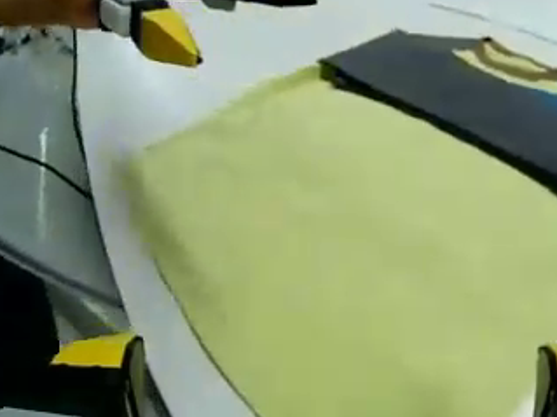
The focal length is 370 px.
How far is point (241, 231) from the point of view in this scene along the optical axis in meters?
0.25

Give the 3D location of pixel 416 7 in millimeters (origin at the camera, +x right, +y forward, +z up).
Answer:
(218, 508, 327)

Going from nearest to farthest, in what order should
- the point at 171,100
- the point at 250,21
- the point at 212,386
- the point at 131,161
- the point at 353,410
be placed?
the point at 353,410, the point at 212,386, the point at 131,161, the point at 171,100, the point at 250,21

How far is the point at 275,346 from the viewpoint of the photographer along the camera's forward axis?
0.618 ft

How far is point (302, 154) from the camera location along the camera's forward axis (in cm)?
29.4

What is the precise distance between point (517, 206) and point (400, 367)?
0.13m

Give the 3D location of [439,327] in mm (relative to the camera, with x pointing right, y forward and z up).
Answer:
(80, 171, -63)

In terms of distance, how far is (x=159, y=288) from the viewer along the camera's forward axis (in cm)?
23.5

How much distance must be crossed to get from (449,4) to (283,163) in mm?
460

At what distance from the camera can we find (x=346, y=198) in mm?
249

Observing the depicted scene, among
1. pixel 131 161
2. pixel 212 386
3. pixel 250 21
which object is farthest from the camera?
pixel 250 21

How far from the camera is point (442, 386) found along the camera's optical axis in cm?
14.9

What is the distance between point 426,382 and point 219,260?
0.479ft

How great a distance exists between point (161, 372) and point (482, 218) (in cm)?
21.5

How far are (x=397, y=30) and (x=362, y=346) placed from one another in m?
0.42

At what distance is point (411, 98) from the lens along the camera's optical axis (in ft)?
1.01

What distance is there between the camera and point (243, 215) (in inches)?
10.33

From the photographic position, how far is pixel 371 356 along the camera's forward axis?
171 mm

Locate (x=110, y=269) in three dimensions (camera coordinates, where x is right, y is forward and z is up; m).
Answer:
(-0.130, 0.263, -0.048)

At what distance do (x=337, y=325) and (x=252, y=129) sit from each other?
207 mm

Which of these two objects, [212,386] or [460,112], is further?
[460,112]

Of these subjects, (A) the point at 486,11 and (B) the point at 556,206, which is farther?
(A) the point at 486,11

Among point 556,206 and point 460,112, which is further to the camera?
point 460,112
